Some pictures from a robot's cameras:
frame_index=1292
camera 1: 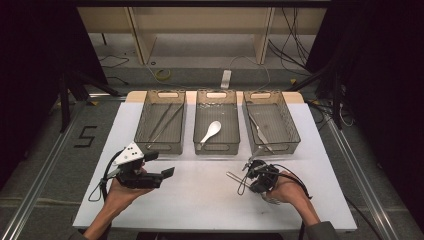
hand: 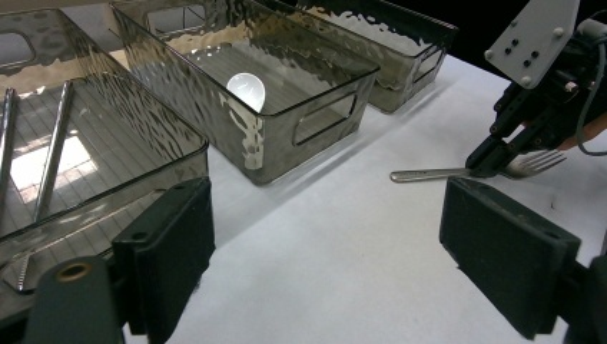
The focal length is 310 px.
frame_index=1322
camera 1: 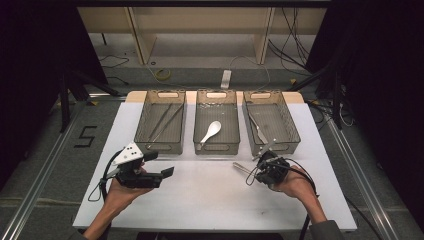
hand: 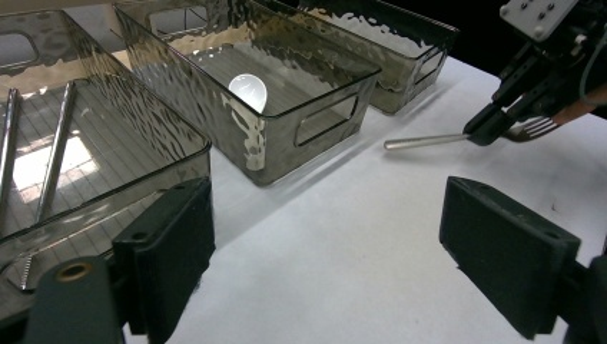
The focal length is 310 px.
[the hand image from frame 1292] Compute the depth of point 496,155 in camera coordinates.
30.0 centimetres
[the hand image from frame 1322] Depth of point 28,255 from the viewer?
14.6 centimetres
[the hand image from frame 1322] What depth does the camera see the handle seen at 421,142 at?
32.3 centimetres
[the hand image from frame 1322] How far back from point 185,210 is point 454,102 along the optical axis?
35.8 centimetres
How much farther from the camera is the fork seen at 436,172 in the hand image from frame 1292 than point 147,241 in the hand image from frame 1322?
25.1 centimetres
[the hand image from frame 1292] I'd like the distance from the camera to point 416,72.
36.7 centimetres
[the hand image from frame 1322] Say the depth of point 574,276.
6.2 centimetres
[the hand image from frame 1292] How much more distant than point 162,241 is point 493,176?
26.4 centimetres
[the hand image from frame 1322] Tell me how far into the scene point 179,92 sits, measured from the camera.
30.8 centimetres
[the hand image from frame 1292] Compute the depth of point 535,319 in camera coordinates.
6.5 centimetres
